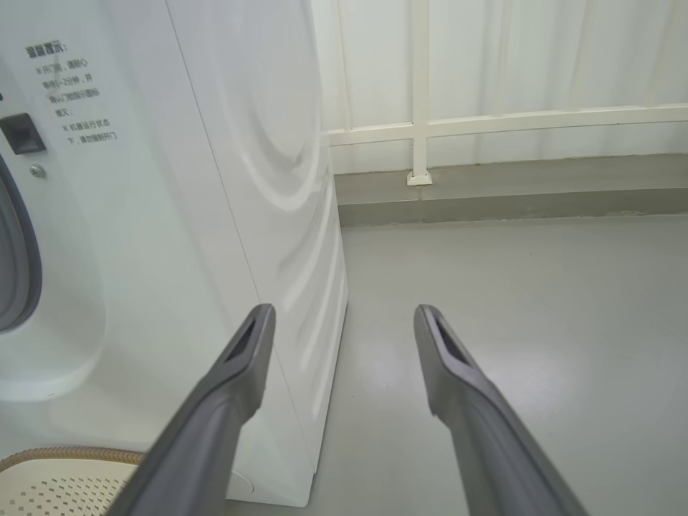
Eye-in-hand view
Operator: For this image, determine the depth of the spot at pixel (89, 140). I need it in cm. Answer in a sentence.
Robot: The camera is 17.8 cm from the spot at pixel (89, 140).
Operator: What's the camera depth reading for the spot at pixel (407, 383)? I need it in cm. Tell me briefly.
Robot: Roughly 57.6 cm.
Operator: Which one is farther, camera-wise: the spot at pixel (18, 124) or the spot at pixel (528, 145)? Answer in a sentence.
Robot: The farther one is the spot at pixel (528, 145).
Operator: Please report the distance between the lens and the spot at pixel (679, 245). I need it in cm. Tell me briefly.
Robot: Around 81.2 cm.
